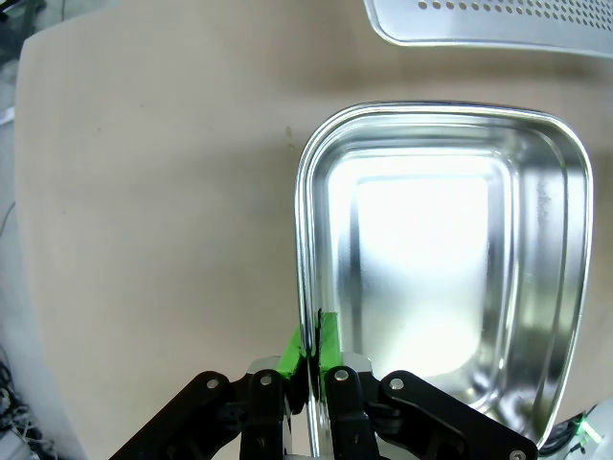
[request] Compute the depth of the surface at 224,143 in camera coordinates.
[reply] 0.305 m
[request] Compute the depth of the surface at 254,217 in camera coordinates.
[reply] 0.316 m
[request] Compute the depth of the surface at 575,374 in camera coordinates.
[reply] 0.376 m
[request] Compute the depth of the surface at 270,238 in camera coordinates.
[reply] 0.319 m
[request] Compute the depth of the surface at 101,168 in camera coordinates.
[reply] 0.299 m
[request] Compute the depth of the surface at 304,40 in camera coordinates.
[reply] 0.296 m
